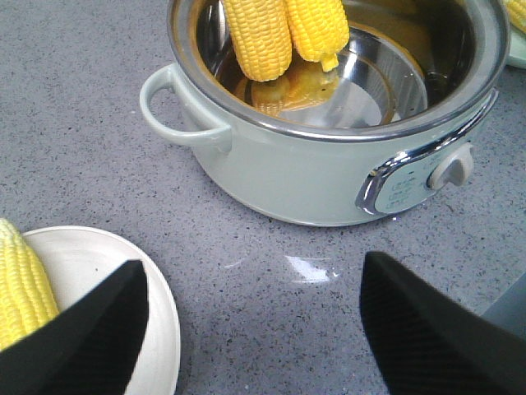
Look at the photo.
Is the strip of image to the left of the corn at (28, 306) narrower than the strip to its right? Yes
If you read the photo like a line of English text, does the corn at (28, 306) come after or before the middle? Before
Sliding the cream plate at (79, 255) straight sideways out of the frame, which way is the longer trip, right or left? Right
